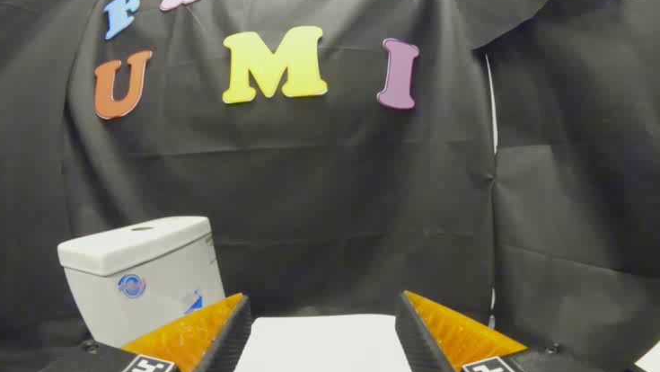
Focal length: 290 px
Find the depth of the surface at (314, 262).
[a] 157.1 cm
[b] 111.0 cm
[b]
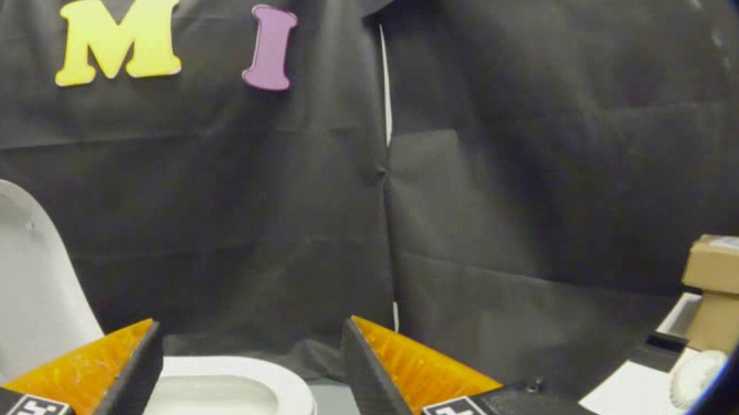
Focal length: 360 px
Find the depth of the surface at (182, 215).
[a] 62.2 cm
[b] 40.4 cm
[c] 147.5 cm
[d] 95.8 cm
[d]
